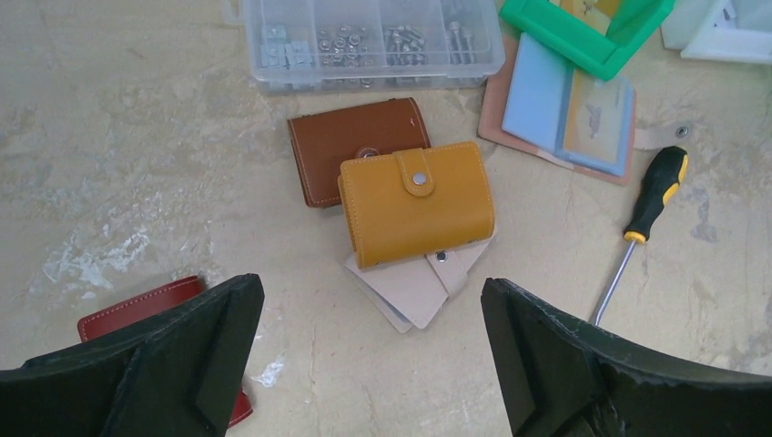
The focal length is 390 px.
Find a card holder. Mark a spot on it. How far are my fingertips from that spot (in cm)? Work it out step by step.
Where the fingertips would meet: pixel (370, 286), depth ≈ 14.8 cm
Card holder: pixel (413, 191), depth ≈ 27.2 cm
Forward = object depth − fingertip depth = 27.2 − 14.8 = 12.4 cm
Right of the fingertips ≈ 2.3 cm
Down from the fingertips ≈ -4.5 cm
Total distance = √(forward² + right² + down²) = √(12.4² + 2.3² + (-4.5)²) = 13.4 cm
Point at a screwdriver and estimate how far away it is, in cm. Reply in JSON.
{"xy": [663, 177], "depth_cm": 35.5}
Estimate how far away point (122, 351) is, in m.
0.076
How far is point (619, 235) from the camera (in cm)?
36.5
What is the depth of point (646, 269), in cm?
36.6
